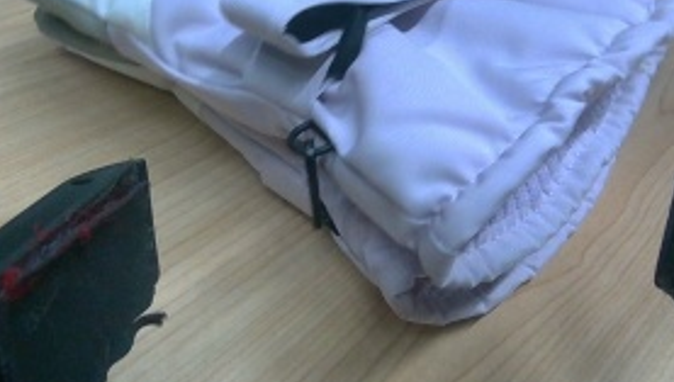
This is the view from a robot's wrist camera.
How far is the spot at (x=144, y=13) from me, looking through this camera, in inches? Its depth is about 6.8 in.
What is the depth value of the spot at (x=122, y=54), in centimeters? Around 19.0 cm.
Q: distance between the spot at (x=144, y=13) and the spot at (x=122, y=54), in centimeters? 2.4 cm or so.
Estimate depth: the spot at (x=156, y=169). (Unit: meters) Maybe 0.192 m.
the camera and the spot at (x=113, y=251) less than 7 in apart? Yes.
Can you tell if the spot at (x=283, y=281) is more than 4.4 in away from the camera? Yes.
